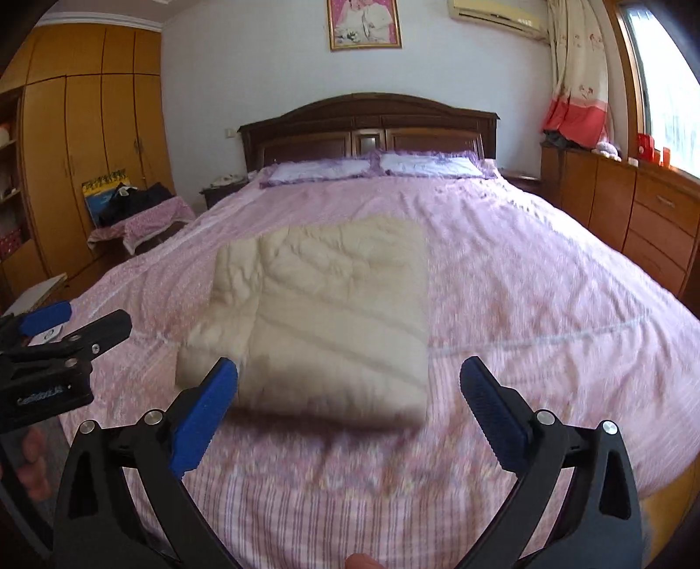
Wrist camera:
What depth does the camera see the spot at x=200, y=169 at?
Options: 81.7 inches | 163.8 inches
81.7 inches
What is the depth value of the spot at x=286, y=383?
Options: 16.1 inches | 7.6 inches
7.6 inches
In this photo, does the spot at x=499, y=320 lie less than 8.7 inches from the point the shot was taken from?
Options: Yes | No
No
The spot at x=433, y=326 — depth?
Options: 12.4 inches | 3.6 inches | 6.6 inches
12.4 inches
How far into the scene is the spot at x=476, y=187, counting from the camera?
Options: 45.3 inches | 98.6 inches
45.3 inches
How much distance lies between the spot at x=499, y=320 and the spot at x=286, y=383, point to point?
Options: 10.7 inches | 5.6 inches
10.7 inches
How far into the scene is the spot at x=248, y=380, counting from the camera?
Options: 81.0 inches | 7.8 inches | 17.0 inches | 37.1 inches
7.8 inches
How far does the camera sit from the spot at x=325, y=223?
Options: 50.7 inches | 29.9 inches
29.9 inches
